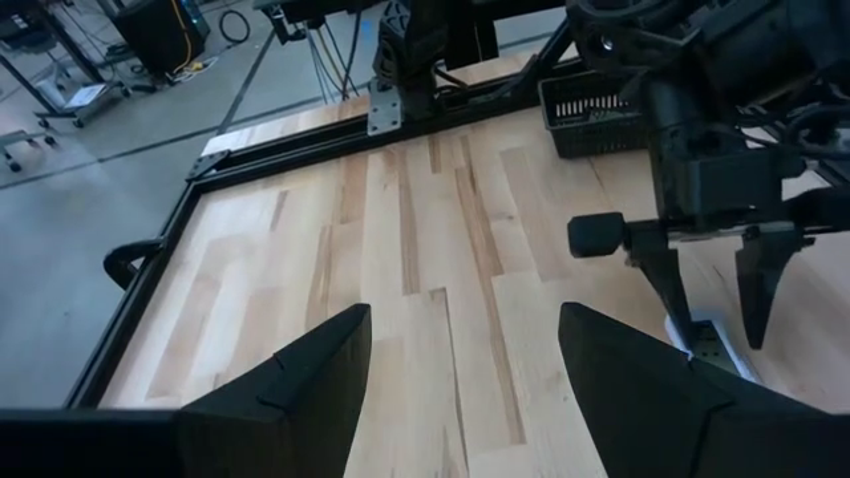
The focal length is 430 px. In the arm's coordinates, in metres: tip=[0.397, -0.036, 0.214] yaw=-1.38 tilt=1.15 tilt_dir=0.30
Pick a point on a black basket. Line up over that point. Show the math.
Black basket: at (594, 125)
Where the gripper would land: below the image
Offset right in the image ≈ 0.126 m
Offset up in the image ≈ 0.344 m
Image right, in the arm's axes = (cos(yaw), sin(yaw)) = (cos(-1.38), sin(-1.38)) = (0.190, -0.982)
Image up, in the arm's axes = (-sin(yaw), cos(yaw)) = (0.982, 0.190)
Move = offset right * image right + offset up * image up = 0.126 * (0.190, -0.982) + 0.344 * (0.982, 0.190) = (0.362, -0.058) m
Target = tip + move = (0.397, -0.036) + (0.362, -0.058) = (0.759, -0.094) m
Distance to move = sqrt(0.362^2 + (-0.058)^2) = 0.367 m
Lined up before the move (within 0.02 m)? 0.367 >= 0.02, so no
